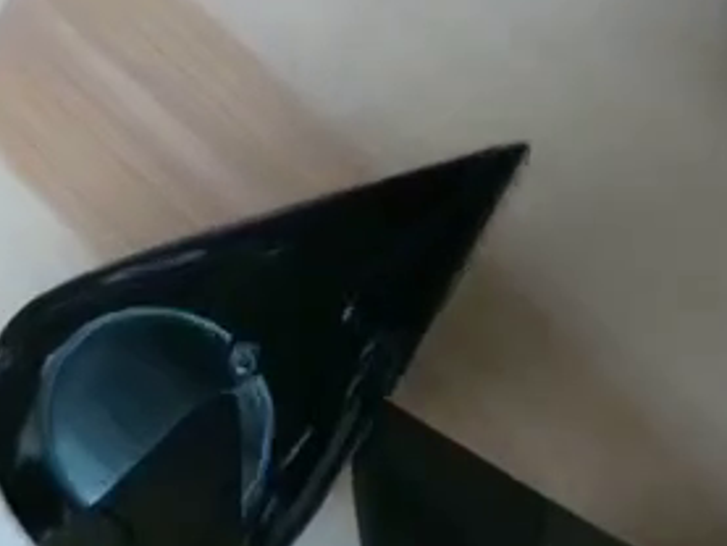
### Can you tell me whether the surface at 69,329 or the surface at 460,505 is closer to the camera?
surface at 460,505

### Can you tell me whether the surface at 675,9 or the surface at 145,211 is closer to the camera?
surface at 675,9

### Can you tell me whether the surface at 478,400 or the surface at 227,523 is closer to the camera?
surface at 227,523

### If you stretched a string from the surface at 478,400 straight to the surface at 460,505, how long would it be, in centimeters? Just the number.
4.1

